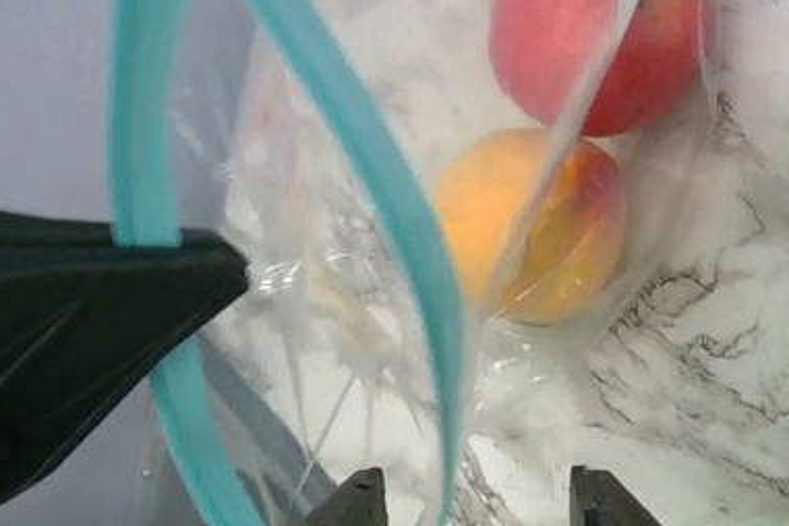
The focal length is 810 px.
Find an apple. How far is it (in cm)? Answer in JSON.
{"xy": [574, 241], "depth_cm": 29.8}
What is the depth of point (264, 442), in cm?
57.4
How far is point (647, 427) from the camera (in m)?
0.338
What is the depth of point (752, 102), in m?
0.294
